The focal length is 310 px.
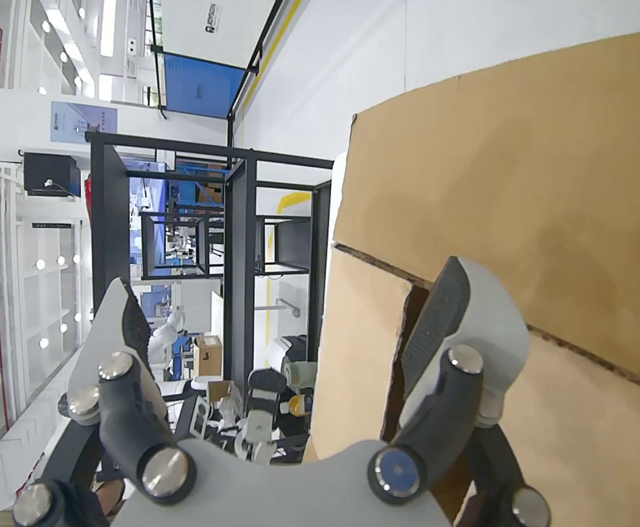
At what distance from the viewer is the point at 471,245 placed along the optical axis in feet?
0.55

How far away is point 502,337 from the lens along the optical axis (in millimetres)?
77

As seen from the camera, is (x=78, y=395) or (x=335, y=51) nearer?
(x=78, y=395)

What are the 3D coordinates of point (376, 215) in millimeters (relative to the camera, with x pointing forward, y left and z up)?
(246, -42, 34)

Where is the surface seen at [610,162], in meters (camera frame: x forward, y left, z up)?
(0.111, -0.104, 0.035)

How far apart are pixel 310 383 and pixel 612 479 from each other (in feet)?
3.07

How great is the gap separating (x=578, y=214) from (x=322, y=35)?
238.9cm

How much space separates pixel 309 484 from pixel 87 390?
0.06 metres

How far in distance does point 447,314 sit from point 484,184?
10.3 cm

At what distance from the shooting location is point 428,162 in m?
0.19

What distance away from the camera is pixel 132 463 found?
6.1 centimetres

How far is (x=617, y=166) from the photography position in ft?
0.36

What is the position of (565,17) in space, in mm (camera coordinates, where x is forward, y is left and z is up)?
(771, -654, 647)

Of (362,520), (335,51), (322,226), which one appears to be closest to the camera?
(362,520)

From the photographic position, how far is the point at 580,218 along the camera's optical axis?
12.2cm

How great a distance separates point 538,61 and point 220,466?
0.18 meters

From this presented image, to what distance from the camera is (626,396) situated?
0.374ft

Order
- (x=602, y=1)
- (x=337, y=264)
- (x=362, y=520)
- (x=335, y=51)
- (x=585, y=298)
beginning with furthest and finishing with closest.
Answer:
(x=335, y=51) → (x=602, y=1) → (x=337, y=264) → (x=585, y=298) → (x=362, y=520)

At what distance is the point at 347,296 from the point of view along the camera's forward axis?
291mm

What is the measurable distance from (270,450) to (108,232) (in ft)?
1.98

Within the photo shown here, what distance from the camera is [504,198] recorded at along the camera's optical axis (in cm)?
15.0

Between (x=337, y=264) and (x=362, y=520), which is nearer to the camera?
(x=362, y=520)

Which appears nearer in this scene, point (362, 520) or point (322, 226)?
point (362, 520)
